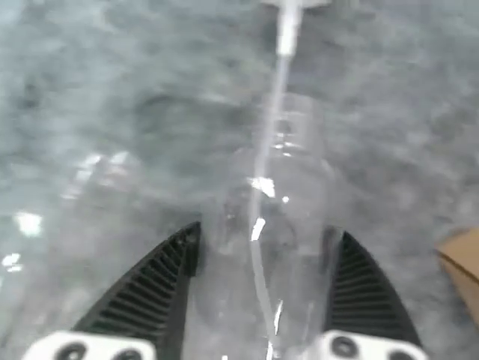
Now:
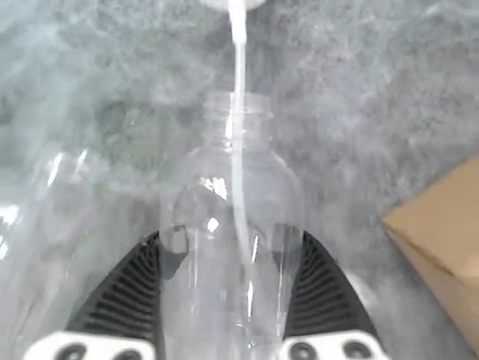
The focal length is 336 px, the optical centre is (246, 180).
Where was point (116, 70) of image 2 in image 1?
[163, 60]
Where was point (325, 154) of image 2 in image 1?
[383, 171]
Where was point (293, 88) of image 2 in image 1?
[357, 97]
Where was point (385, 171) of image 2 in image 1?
[447, 195]
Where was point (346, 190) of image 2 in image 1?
[402, 213]
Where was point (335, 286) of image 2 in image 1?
on the gripper
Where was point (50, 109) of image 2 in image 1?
[84, 98]
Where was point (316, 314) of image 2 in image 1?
on the gripper
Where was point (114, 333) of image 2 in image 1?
on the gripper
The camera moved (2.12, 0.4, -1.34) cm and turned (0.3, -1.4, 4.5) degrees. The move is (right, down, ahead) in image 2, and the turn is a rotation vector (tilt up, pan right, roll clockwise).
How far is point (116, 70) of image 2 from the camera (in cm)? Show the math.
Match in image 1: (163, 60)
Lens distortion: small
Corrected for the turn = (163, 60) rotated by (-0.3, 1.4, -4.5) degrees = (163, 69)
Parallax in x = 163 - 116 = 47 px
Pixels from centre = 163 - 246 = -83 px
Depth = (focal length · move right - pixels from centre · move ahead) / parallax = (336 · 2.12 - (-83) · (-1.34)) / 47 = (712.32 - 111.22) / 47 = 601.1 / 47 = 12.8 cm
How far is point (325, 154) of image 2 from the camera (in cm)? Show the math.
Match in image 1: (383, 171)
Lens distortion: small
Corrected for the turn = (383, 171) rotated by (-0.3, 1.4, -4.5) degrees = (392, 162)
Parallax in x = 392 - 325 = 67 px
Pixels from centre = 392 - 246 = 146 px
Depth = (focal length · move right - pixels from centre · move ahead) / parallax = (336 · 2.12 - 146 · (-1.34)) / 67 = (712.32 - (-195.64)) / 67 = 907.96 / 67 = 13.6 cm
